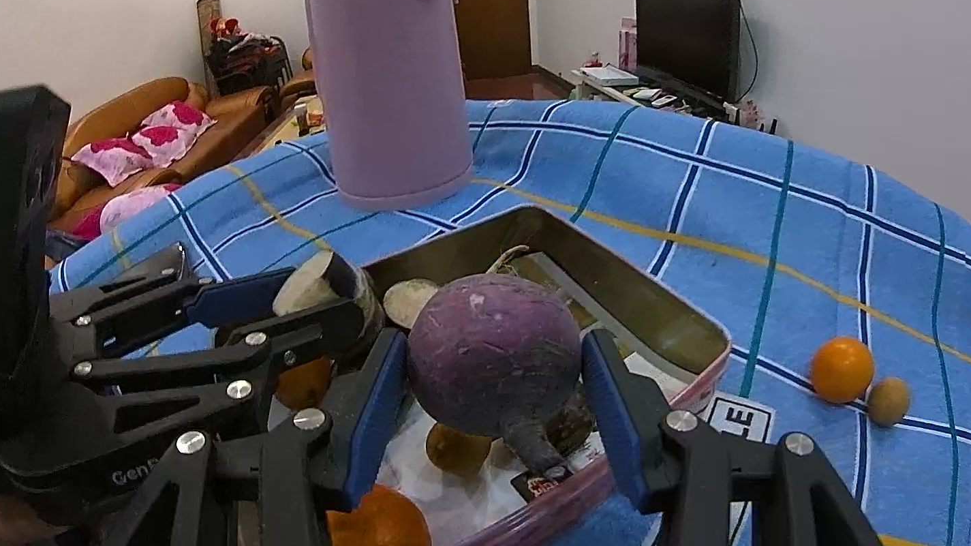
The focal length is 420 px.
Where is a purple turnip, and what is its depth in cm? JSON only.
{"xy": [493, 357], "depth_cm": 10.0}
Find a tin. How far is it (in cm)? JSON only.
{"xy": [685, 326], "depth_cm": 17.4}
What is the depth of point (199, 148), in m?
2.03
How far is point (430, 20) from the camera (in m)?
0.30
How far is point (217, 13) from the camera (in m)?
3.20
